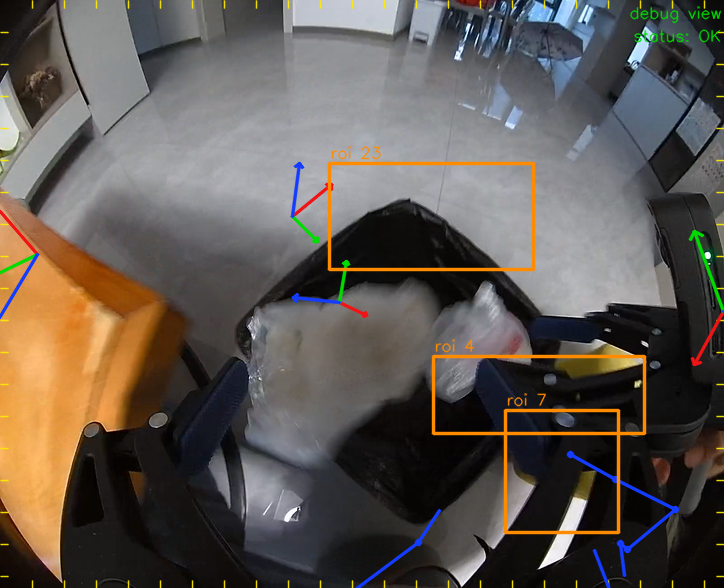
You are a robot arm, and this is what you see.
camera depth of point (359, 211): 62.2 centimetres
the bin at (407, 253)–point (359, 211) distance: 25.0 centimetres
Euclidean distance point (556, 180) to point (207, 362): 120.7 centimetres
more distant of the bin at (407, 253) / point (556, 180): Point (556, 180)
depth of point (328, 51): 107.0 centimetres
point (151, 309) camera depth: 7.9 centimetres
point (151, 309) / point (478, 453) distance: 35.5 centimetres
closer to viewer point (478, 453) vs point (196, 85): Point (478, 453)
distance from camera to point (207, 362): 46.0 centimetres
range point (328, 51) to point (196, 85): 69.9 centimetres
